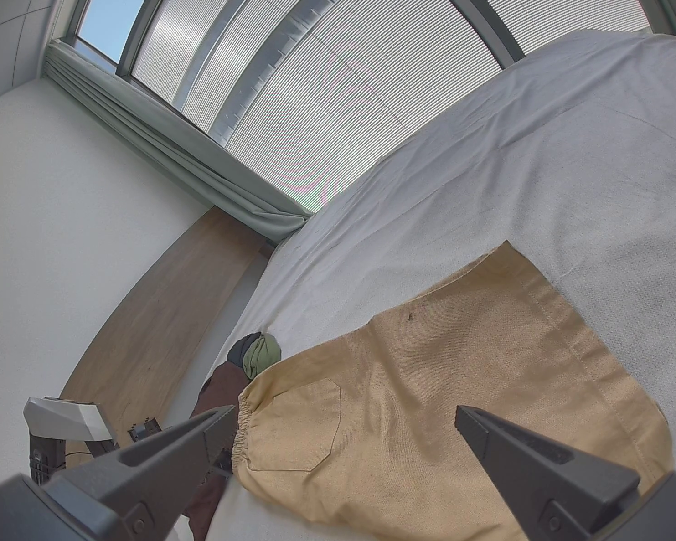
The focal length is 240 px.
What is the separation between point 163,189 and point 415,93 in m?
1.440

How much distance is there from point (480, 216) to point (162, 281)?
1.202m

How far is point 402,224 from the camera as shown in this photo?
0.452m

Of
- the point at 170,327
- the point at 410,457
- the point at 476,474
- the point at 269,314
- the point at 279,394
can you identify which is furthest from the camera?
the point at 170,327

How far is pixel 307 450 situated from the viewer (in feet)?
0.722

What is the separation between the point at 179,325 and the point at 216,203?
702 mm

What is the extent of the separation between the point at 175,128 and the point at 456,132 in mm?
1329

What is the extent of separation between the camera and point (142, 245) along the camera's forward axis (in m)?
0.967

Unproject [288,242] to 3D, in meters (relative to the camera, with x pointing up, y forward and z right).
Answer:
(0.157, 1.288, -0.273)

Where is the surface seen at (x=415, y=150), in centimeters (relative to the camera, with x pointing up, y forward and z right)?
(40.2, 72.5, 25.6)

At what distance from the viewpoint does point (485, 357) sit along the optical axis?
0.176 metres

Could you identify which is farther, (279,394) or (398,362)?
(279,394)

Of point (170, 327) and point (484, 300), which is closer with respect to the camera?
point (484, 300)

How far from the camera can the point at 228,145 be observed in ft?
3.855

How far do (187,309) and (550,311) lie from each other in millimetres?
1193

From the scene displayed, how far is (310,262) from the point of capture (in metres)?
0.715

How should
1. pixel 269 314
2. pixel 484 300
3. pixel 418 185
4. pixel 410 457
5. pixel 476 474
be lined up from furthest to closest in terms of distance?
pixel 269 314 → pixel 418 185 → pixel 484 300 → pixel 410 457 → pixel 476 474

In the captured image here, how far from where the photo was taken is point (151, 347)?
2.553 ft

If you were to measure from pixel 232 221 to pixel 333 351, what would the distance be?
51.84 inches

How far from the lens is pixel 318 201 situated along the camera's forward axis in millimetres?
1348

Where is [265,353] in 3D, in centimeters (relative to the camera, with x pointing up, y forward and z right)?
(-18.3, 49.7, -16.4)

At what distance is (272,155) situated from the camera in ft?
3.942

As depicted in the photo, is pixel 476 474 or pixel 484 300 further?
pixel 484 300
